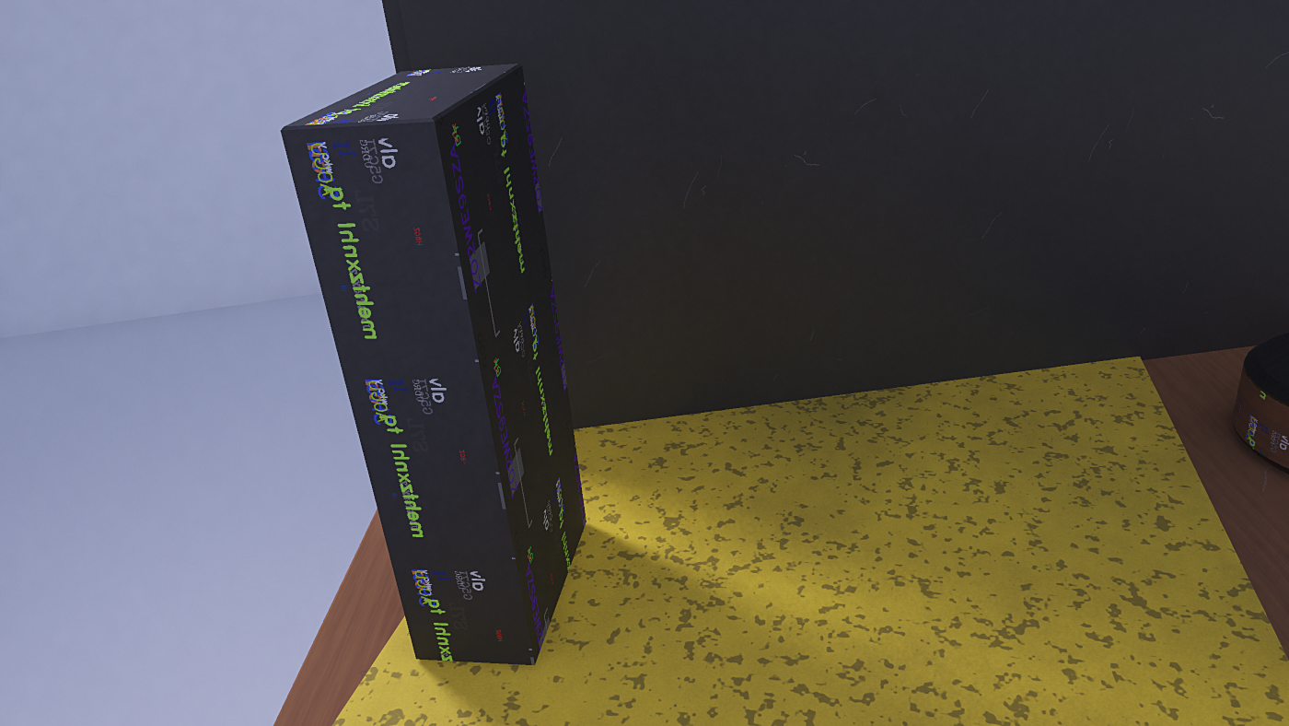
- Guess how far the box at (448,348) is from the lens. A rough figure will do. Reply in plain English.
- Relative to the camera, the box at (448,348) sits at a depth of 27 cm.
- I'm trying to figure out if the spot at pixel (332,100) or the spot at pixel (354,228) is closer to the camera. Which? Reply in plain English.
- The nearer to the camera, of the spot at pixel (332,100) and the spot at pixel (354,228), is the spot at pixel (354,228).
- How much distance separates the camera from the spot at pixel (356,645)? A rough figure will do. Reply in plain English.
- The distance from the camera to the spot at pixel (356,645) is 34 cm.
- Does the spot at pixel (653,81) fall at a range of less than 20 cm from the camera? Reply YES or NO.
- NO
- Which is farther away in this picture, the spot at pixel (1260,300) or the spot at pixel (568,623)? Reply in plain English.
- Comparing how far the spot at pixel (1260,300) and the spot at pixel (568,623) are from the camera, the farther is the spot at pixel (1260,300).
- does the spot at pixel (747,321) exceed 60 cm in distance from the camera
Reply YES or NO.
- NO
